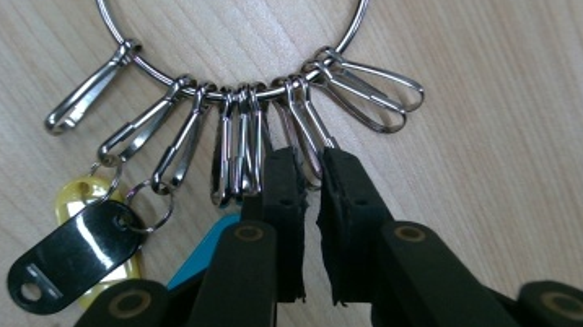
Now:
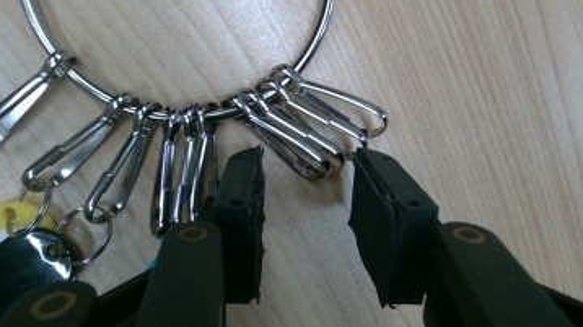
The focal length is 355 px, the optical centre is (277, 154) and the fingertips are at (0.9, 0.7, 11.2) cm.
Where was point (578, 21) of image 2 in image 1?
out of view
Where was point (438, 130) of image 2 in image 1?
[471, 106]
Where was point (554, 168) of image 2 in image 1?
out of view
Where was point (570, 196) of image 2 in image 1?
out of view
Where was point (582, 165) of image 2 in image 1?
out of view
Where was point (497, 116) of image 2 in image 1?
[527, 91]
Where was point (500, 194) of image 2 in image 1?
[534, 166]
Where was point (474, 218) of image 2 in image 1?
[510, 190]
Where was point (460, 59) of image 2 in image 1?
[489, 38]
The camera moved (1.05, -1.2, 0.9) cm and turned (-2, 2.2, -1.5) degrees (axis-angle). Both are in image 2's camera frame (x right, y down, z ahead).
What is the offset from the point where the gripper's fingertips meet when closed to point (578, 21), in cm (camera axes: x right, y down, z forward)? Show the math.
Match in image 1: out of view, so can't triangulate
Depth ≈ 12.2 cm
Right of the camera = (x - centre x) × depth / focal length = (578 - 277) × 12.2 / 355 = 10.3 cm
Down from the camera = (y - centre y) × depth / focal length = (21 - 154) × 12.2 / 355 = -4.6 cm
From the fingertips = (right, down, depth) - fingertips = (10.3, -4.6, 12.2) - (0.9, 0.7, 11.2) = (9.4, -5.3, 1.0) cm
Between the fingers? no
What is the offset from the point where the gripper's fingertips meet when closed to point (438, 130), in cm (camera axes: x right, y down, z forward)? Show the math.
Match in image 1: (471, 106)
Lens distortion: small
Corrected for the turn = (471, 106) rotated by (2, -2.2, 1.5) degrees = (456, 99)
Disparity in y = 99 - 130 = -31 px
Pixels from centre = 99 - 154 = -55 px
Depth = (focal length × move down - pixels from centre × move ahead) / disparity = (355 × (-1.2) - (-55) × 0.9) / (-31) = (-426 - (-49.5)) / (-31) = -376.5 / (-31) = 12.1 cm
Right of the camera = (x - centre x) × depth / focal length = (438 - 277) × 12.1 / 355 = 5.5 cm
Down from the camera = (y - centre y) × depth / focal length = (130 - 154) × 12.1 / 355 = -0.8 cm
From the fingertips = (right, down, depth) - fingertips = (5.5, -0.8, 12.1) - (0.9, 0.7, 11.2) = (4.6, -1.5, 0.9) cm
Between the fingers? maybe
